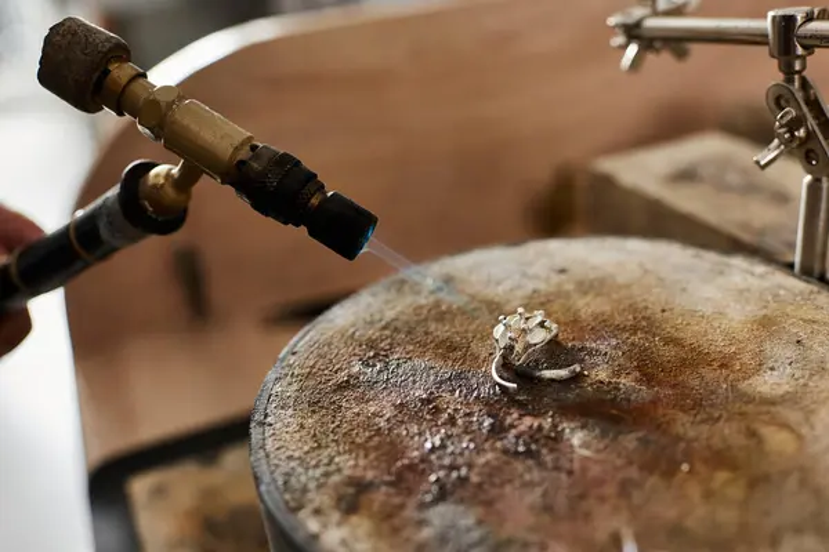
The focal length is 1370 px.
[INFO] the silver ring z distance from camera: 37.7 cm
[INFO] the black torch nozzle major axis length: 4.0 cm
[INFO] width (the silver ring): 2.2 cm
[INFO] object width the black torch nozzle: 1.5 cm
